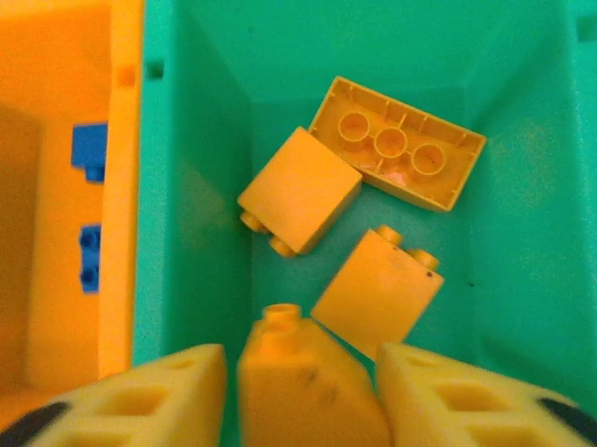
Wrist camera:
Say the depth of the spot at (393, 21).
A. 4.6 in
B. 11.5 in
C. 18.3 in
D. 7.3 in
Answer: A
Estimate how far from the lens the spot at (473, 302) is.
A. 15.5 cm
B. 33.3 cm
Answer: A
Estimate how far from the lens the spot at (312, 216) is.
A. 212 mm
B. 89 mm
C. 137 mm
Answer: C
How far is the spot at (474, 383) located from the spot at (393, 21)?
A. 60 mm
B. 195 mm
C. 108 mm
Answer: C
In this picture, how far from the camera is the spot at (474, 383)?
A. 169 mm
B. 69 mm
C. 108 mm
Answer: B
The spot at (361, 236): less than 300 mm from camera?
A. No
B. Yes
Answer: B
